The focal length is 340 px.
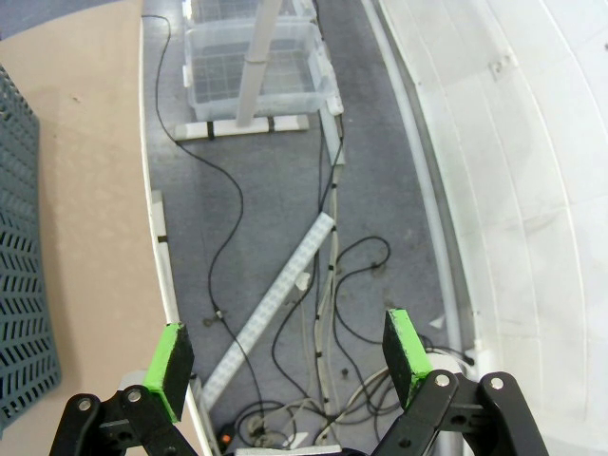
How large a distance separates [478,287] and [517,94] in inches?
28.74

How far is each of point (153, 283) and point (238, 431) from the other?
102.7 cm

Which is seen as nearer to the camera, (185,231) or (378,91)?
(185,231)

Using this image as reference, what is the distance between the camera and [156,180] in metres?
1.156

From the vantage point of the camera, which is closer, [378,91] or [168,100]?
[168,100]

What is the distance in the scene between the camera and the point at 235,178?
4.010ft

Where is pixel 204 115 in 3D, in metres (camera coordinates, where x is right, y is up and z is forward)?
(-0.348, 0.426, 1.133)

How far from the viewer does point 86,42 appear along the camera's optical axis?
295mm

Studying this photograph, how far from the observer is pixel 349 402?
3.858ft

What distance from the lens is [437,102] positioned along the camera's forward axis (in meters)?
1.269

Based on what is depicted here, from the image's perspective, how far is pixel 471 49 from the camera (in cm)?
100.8

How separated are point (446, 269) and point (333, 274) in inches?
19.33

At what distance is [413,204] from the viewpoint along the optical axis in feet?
4.493

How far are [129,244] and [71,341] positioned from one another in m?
0.108

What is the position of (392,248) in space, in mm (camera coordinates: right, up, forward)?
(346, -46, 1316)

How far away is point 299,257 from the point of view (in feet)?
4.006

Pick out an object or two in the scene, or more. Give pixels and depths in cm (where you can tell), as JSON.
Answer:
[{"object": "clear bin", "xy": [288, 76]}, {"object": "floor", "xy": [380, 190], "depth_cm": 134.5}]

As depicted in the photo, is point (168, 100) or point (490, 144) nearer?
point (490, 144)
